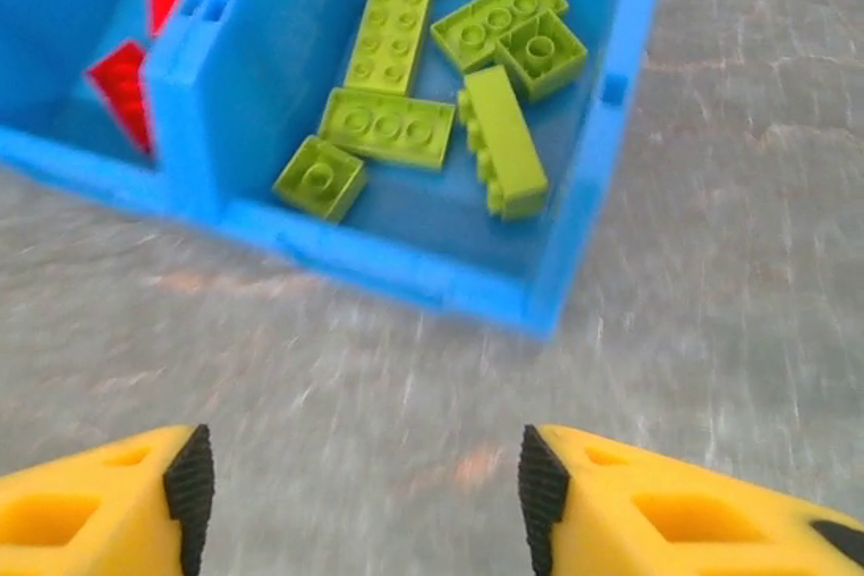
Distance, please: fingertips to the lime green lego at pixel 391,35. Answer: ~26.0 cm
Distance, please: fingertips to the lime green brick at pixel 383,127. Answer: ~22.8 cm
